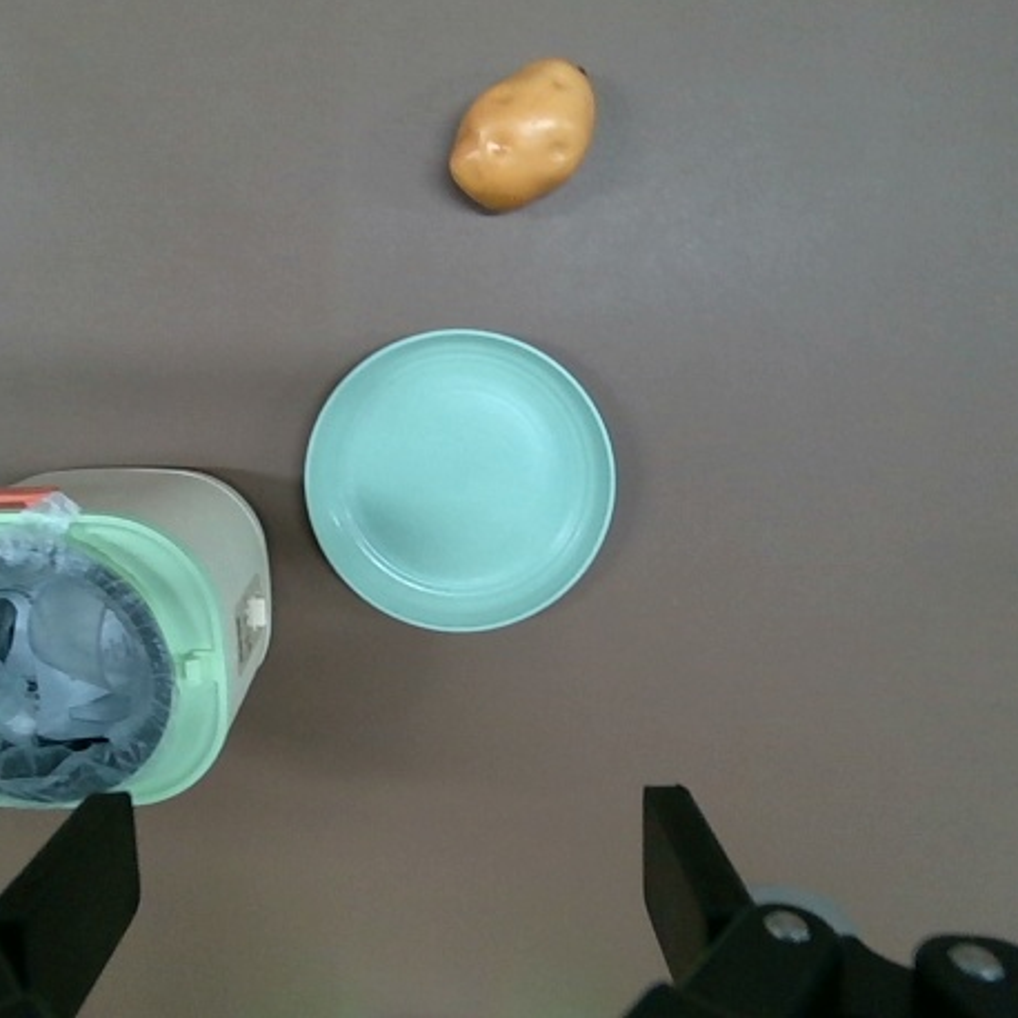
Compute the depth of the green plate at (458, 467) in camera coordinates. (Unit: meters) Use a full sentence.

The green plate at (458, 467) lies at roughly 0.569 meters from the camera.

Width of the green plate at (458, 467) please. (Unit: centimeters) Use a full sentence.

The true width of the green plate at (458, 467) is 19.9 centimeters.

